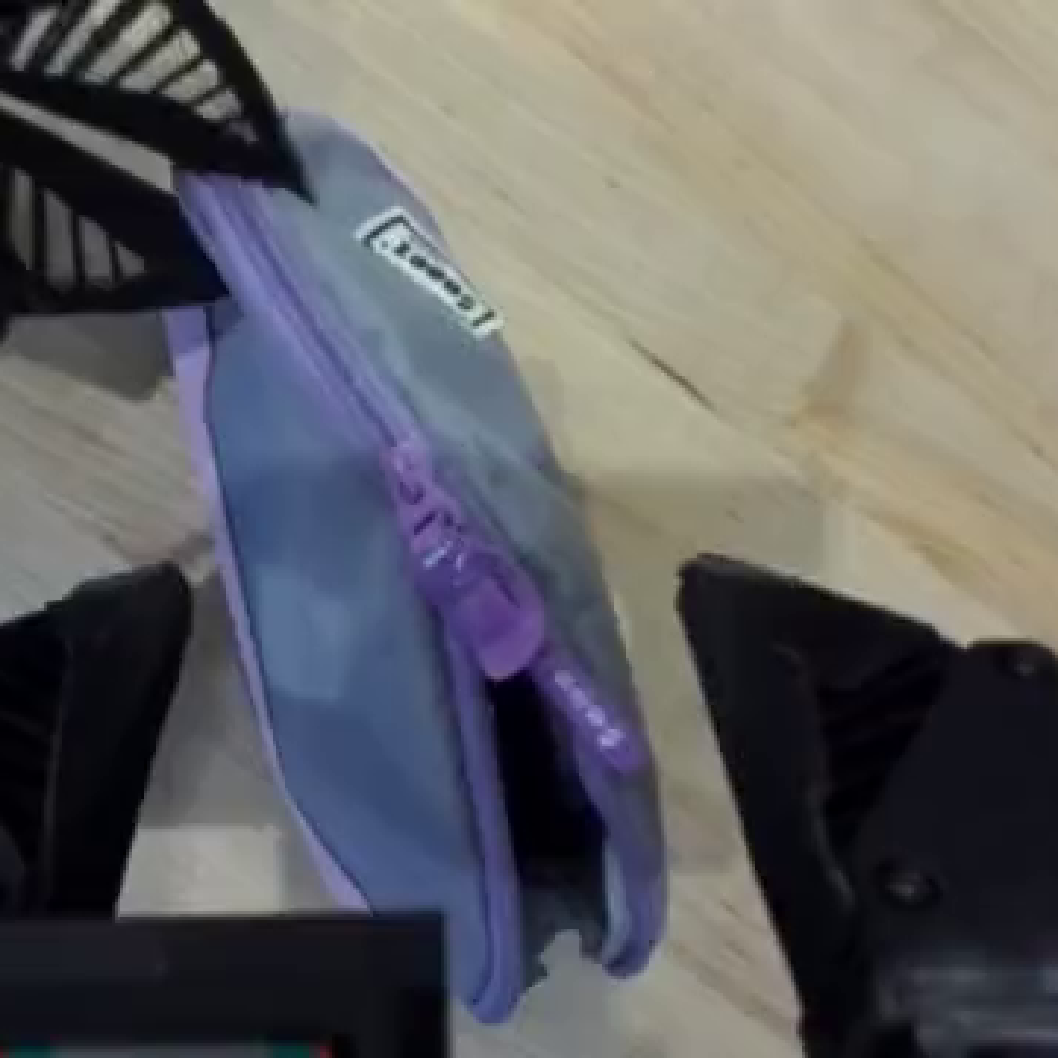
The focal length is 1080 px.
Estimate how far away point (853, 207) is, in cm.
31.6
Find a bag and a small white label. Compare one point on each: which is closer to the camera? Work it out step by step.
Bag: pixel (430, 645), depth ≈ 21.5 cm
Small white label: pixel (392, 233), depth ≈ 24.3 cm
Comparison: 21.5 < 24.3
Closer: bag
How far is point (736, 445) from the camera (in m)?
0.31
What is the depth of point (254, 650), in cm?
26.5
